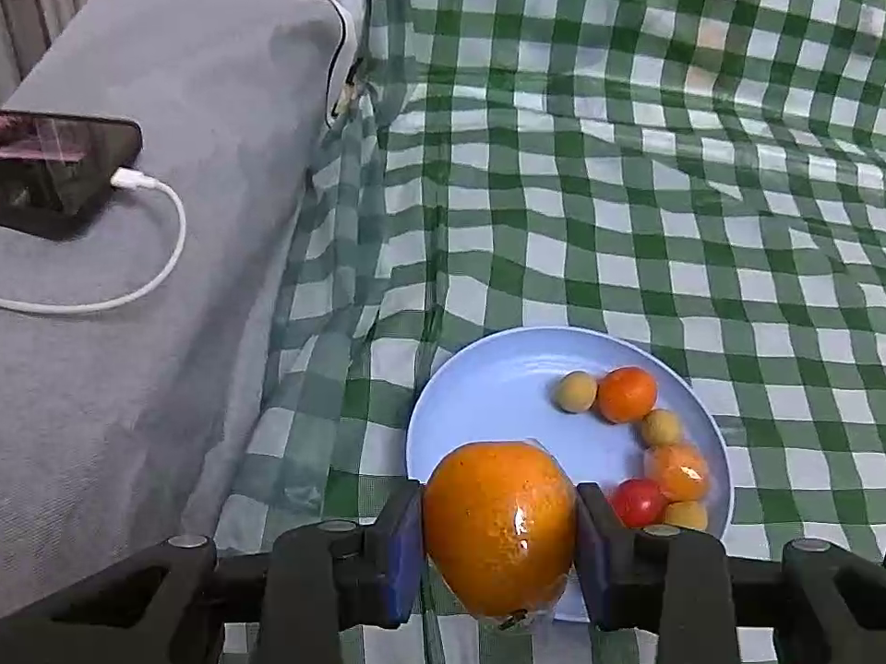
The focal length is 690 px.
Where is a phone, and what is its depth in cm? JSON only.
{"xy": [31, 171], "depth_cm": 27.2}
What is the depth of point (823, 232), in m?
0.600
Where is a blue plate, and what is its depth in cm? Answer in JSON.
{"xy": [493, 392], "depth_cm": 43.4}
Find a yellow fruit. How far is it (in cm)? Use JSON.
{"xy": [662, 425], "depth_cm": 42.2}
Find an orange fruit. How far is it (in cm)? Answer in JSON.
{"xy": [498, 504], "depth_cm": 13.0}
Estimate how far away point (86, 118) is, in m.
0.301
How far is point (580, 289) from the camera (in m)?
0.518
